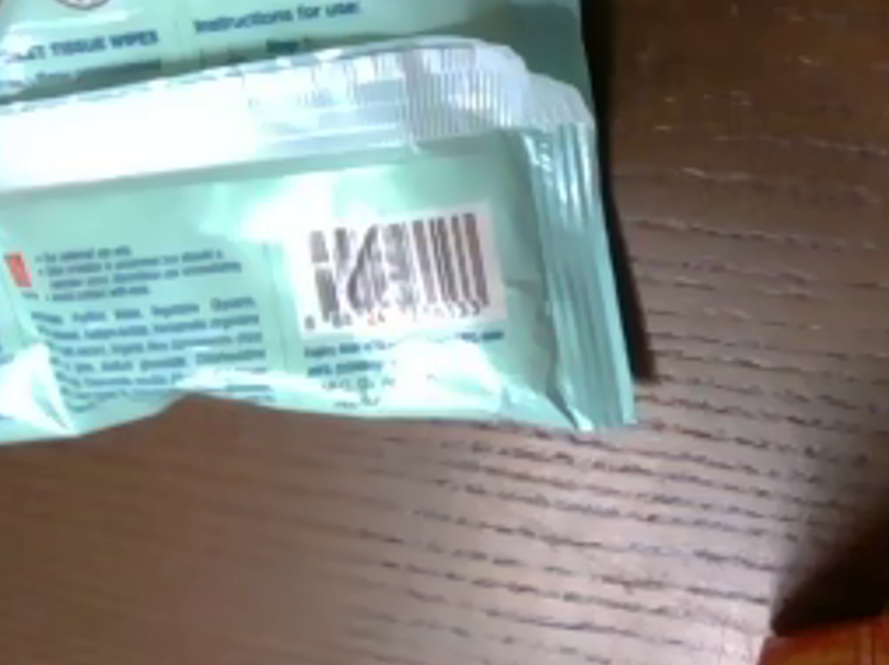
What's the camera depth reading for the wipes pack seen at x=299, y=229?
About 15.3 centimeters
What's the camera depth reading for the barcode seen at x=393, y=274?
About 15.3 centimeters
What is the length of the barcode seen at x=393, y=274 at its widest or tallest, whichever is longer?
About 2.7 centimeters
